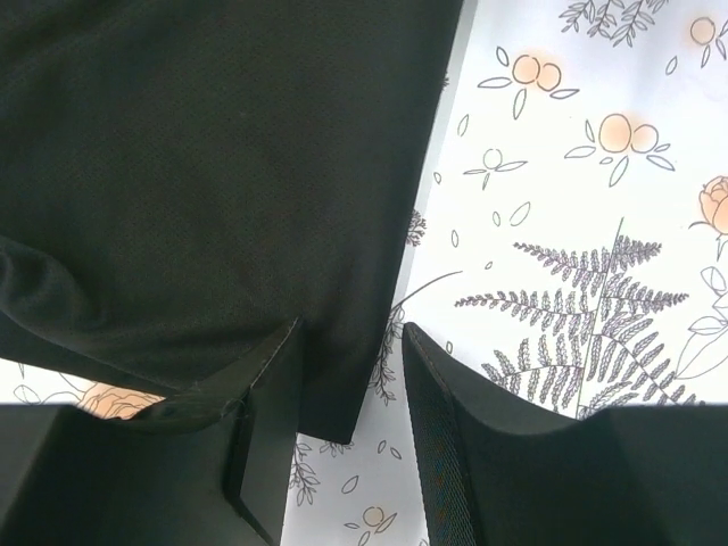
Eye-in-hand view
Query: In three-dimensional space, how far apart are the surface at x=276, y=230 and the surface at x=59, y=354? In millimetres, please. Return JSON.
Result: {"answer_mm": 90}
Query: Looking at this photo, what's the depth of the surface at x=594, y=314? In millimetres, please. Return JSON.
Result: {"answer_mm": 152}
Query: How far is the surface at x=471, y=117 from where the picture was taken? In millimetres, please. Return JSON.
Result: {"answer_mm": 150}
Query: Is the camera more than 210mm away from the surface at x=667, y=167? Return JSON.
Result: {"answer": false}
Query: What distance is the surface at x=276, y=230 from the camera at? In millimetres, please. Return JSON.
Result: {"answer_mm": 152}
